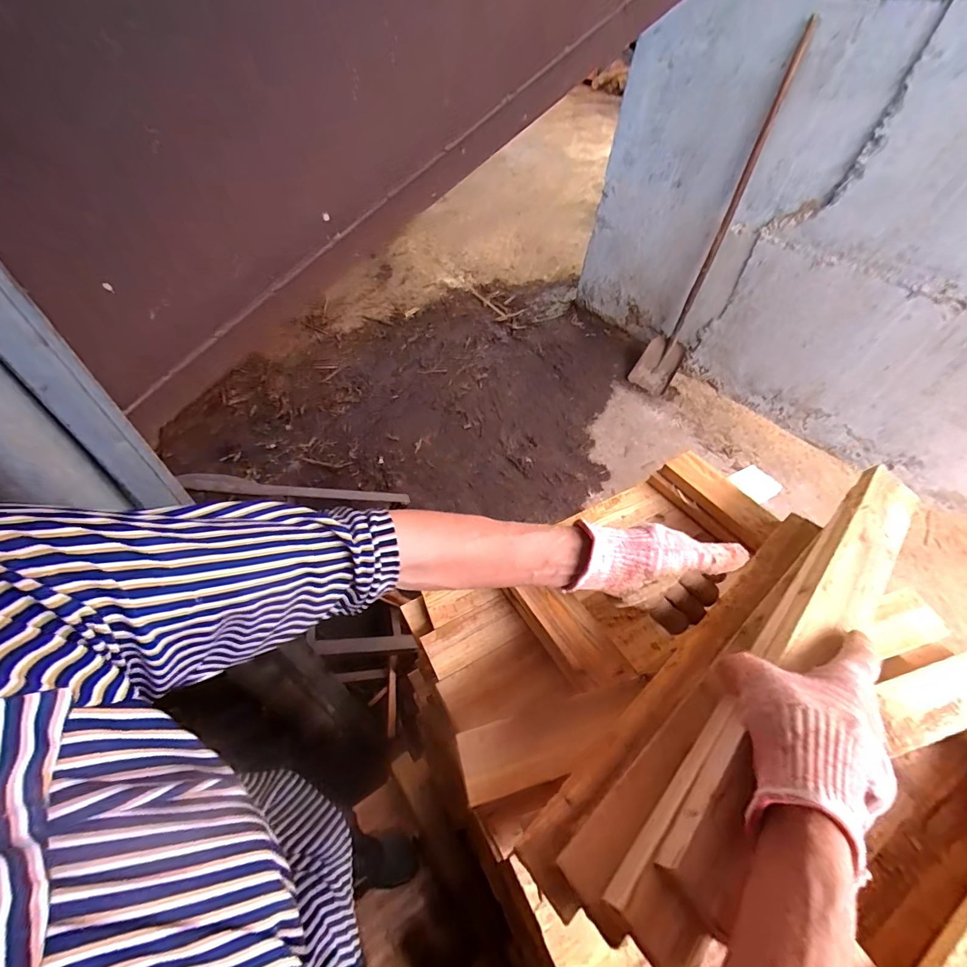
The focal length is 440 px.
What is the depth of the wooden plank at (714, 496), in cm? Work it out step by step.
Edge pixels: (665, 463), (766, 540)
Actual span: about 17.0 cm
Span in pixels = sqrt((766 - 665)^2 + (540 - 463)^2) = 127 px
Depth = focal length * actual span / span in pixels = 440 * 17.0 / 127 = 58.9 cm
